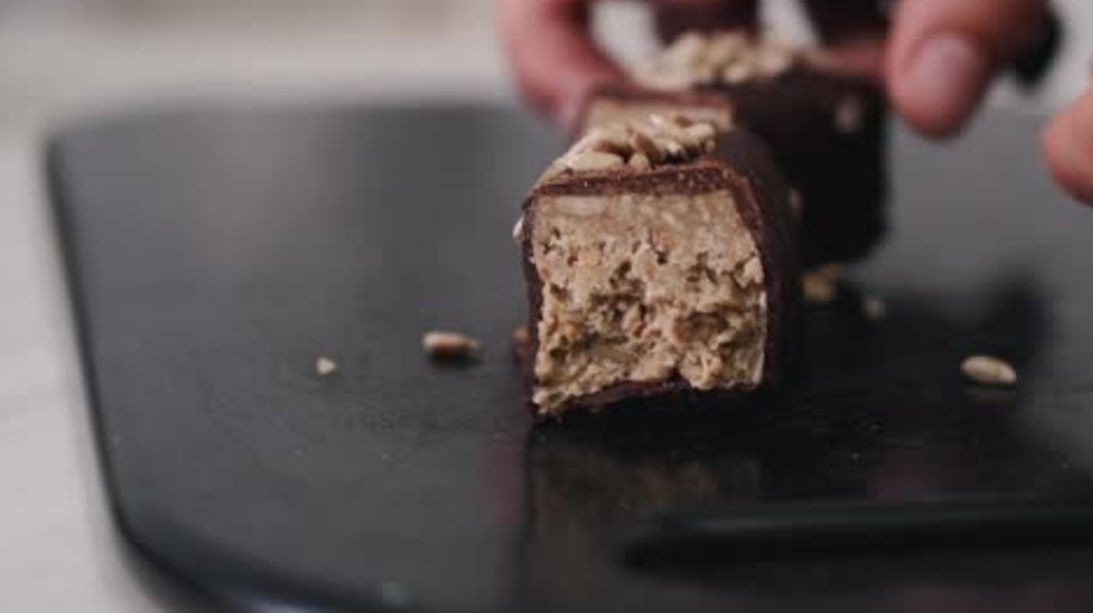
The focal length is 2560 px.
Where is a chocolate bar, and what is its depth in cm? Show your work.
Position in the image: (781, 117)
Endpoints: (656, 57), (886, 194)
Span in pixels = √((886 − 656)² + (194 − 57)²) = 268 px
Physical span ≈ 3.8 cm
Depth = focal length × physical span / span in pixels = 2560 × 3.8 / 268 = 36.3 cm
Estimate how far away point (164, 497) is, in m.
0.261
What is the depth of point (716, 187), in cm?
28.6
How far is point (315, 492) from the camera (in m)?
0.265
